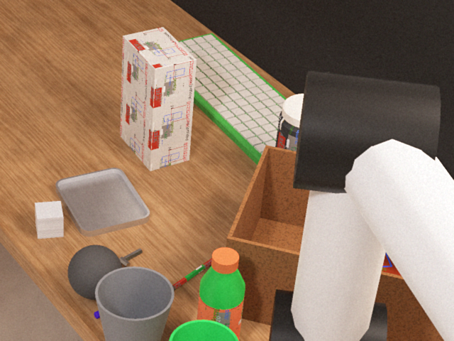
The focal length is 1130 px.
Give me the range from the camera to the bottle at column 223, row 290. A rough figure will do.
Answer: approx. 1.3 m
Work out whether the cup at column 134, row 302 or pixel column 428, row 143 is the more distant one.
Answer: the cup at column 134, row 302
For this photo, is pixel column 421, row 284 or pixel column 155, row 287 closer to the camera?
Answer: pixel column 421, row 284
Is pixel column 354, row 269 more in the foreground than the cube at column 49, row 219?
Answer: yep
